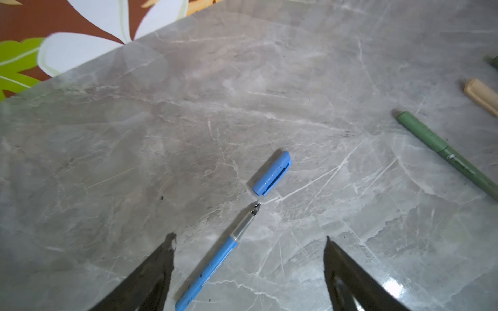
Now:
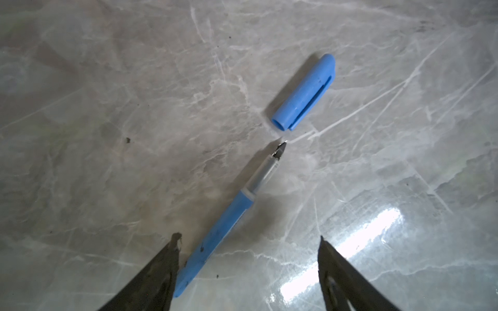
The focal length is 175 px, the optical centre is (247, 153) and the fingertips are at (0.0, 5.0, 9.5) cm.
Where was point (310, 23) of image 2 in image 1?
[277, 131]
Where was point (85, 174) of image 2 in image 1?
[132, 219]
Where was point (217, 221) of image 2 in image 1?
[213, 256]
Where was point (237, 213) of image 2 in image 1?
[226, 251]
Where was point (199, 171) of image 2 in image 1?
[203, 220]
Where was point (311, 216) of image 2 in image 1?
[277, 257]
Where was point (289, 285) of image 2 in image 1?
out of view
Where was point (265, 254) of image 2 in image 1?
[244, 285]
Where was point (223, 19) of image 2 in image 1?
[226, 127]
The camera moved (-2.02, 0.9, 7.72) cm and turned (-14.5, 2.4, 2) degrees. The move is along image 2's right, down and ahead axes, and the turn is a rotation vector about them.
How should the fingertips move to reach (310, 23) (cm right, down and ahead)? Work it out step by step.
Same point in image 1: (277, 131)
Lens distortion: small, but non-square pixels can throw off triangulation
Estimated depth: about 13.1 cm
Right of the camera: about 4.7 cm
Down from the camera: about -9.2 cm
Offset = (right, down, depth) - fingertips = (4.7, -9.2, 13.1) - (0.0, 5.0, 9.5) = (4.7, -14.2, 3.6) cm
Would the fingertips close on that exact spot? no
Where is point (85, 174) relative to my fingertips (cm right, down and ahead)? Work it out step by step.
Same point in image 1: (132, 219)
Lens distortion: small
Corrected for the turn = (132, 219) rotated by (14.5, -2.4, -2) degrees = (130, 177)
Disparity in x = 130 - 85 = 45 px
Pixels from centre = 130 - 247 = -117 px
Depth = (focal length * move right - pixels from centre * move ahead) / disparity = (175 * (-2.02) - (-117) * 7.72) / 45 = (-353.5 - (-903.24)) / 45 = 549.74 / 45 = 12.2 cm
Right of the camera = (x - centre x) * depth / focal length = (85 - 247) * 12.2 / 175 = -11.3 cm
Down from the camera = (y - centre y) * depth / focal length = (174 - 153) * 12.2 / 175 = 1.5 cm
Offset = (right, down, depth) - fingertips = (-11.3, 1.5, 12.2) - (0.0, 5.0, 9.5) = (-11.3, -3.5, 2.7) cm
Would the fingertips close on that exact spot? no
